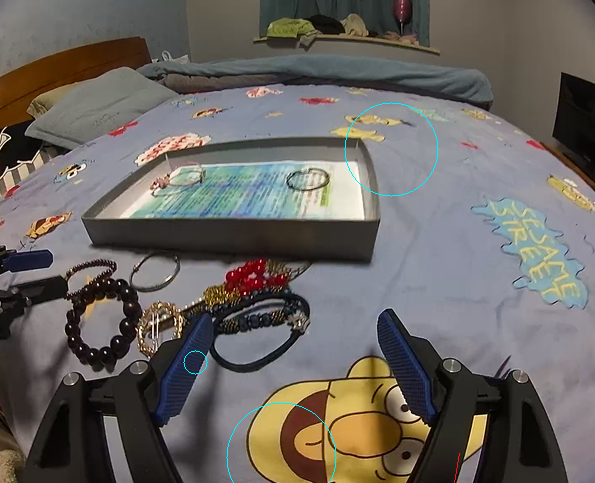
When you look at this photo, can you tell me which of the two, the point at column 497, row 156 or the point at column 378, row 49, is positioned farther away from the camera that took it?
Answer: The point at column 378, row 49
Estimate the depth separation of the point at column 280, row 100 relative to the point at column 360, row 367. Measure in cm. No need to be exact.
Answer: 62 centimetres
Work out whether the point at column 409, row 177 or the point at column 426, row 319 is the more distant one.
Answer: The point at column 409, row 177
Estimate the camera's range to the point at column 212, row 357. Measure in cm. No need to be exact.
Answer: 14 centimetres
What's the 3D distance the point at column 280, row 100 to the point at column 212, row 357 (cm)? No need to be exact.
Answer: 80 centimetres
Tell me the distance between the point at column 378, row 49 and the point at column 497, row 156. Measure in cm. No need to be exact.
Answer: 201 centimetres
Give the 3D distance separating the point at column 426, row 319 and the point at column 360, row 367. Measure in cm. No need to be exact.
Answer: 5 centimetres
